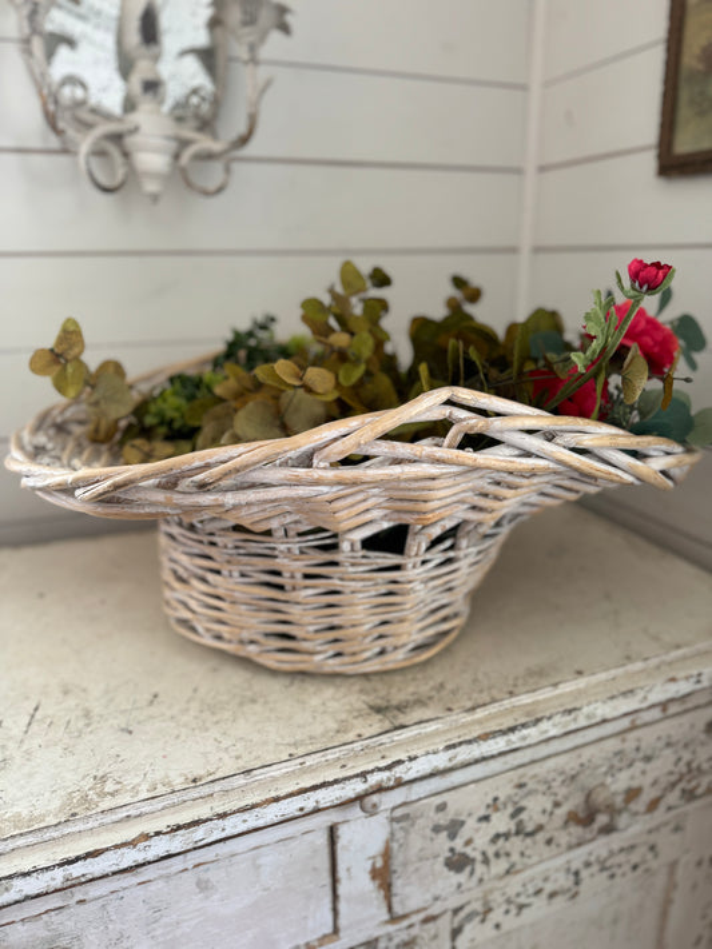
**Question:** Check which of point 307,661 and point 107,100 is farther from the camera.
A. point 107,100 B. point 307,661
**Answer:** A. point 107,100

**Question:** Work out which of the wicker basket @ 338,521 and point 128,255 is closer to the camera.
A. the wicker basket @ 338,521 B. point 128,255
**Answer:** A. the wicker basket @ 338,521

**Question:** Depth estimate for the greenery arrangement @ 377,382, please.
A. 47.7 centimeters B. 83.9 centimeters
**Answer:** B. 83.9 centimeters

